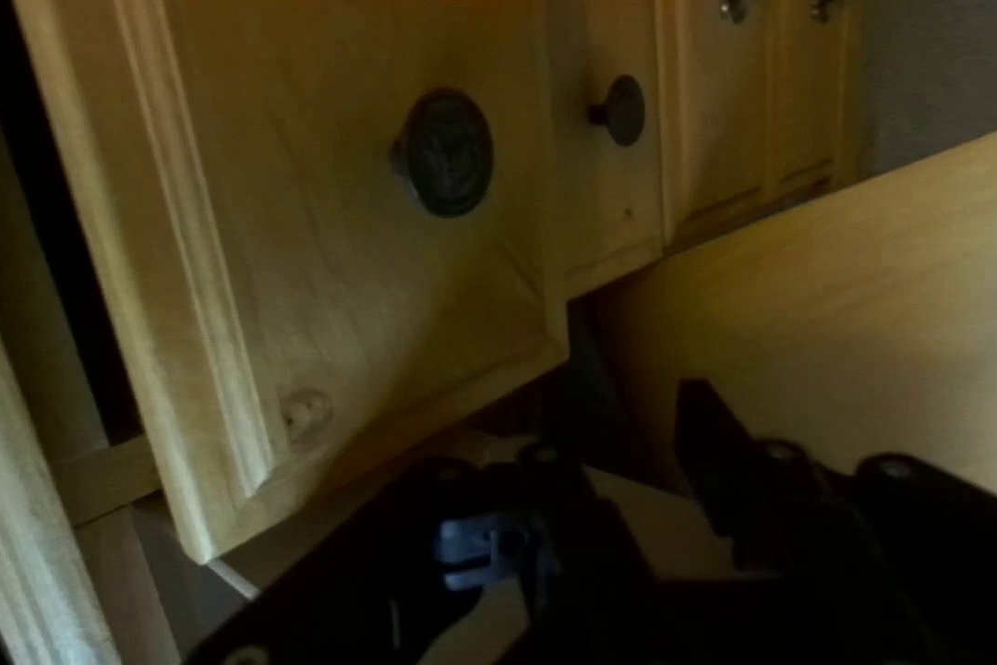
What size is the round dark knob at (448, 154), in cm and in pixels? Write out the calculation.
True size ≈ 2.9 cm
Edges: (413, 106), (482, 199)
Size in the image = sqrt((482 - 413)^2 + (199 - 106)^2) = 116 px
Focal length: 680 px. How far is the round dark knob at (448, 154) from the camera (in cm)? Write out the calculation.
Distance = focal length * true size / size in the image = 680 * 2.9 / 116 = 17.0 cm
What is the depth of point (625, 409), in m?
0.474
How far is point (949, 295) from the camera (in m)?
0.326
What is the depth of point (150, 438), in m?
0.159
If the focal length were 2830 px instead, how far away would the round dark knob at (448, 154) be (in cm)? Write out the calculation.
Distance = focal length * true size / size in the image = 2830 * 2.9 / 116 = 70.8 cm
